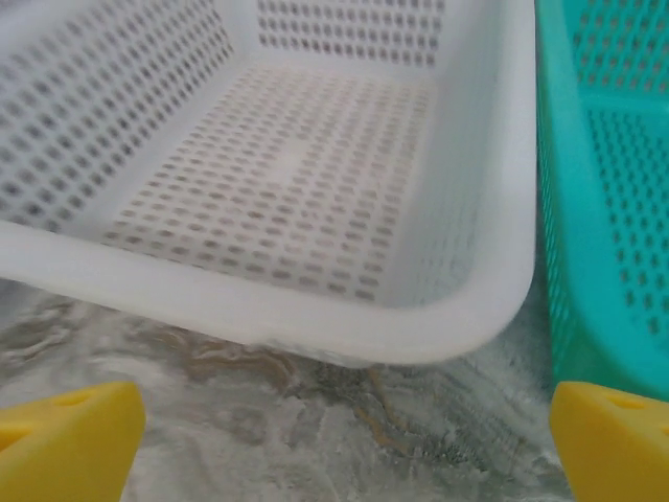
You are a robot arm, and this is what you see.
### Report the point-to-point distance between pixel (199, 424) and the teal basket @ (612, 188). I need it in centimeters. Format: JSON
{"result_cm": 28.7}

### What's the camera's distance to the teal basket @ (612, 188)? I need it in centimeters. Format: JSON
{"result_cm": 27.1}

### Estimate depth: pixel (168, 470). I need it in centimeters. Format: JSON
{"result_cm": 17.2}

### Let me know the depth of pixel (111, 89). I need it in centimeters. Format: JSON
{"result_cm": 26.7}

